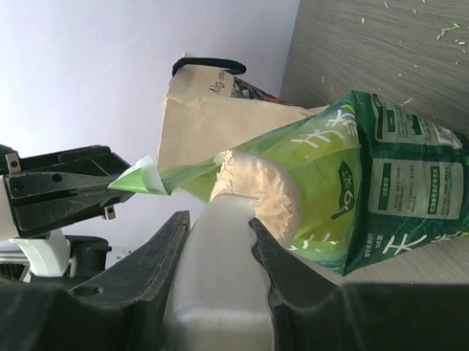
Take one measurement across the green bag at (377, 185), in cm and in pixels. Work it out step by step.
Physical size ≈ 14.3 cm
Opposite edges: (349, 94), (399, 253)
Size in pixels = sqrt((399 - 349)^2 + (253 - 94)^2) = 167 px
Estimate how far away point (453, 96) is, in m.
0.346
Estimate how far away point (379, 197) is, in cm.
29.6
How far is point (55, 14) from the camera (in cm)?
76.3
